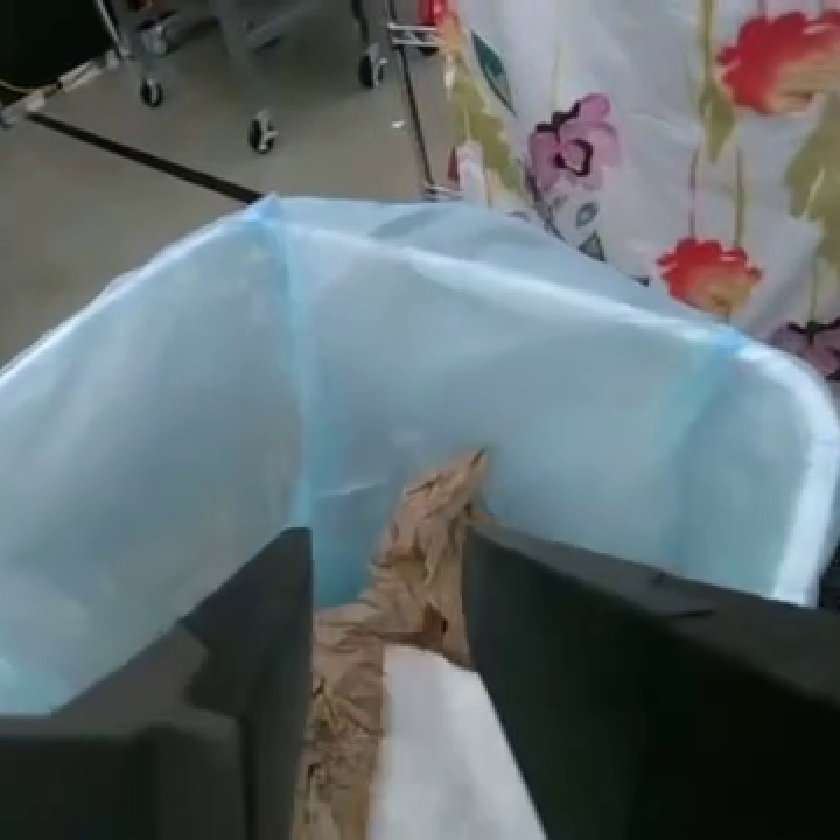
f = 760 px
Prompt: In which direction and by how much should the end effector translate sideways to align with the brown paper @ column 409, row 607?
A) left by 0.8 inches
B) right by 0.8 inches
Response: B

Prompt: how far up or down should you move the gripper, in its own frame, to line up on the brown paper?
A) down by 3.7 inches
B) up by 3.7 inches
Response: A

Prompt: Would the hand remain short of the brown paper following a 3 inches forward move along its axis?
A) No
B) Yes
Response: B

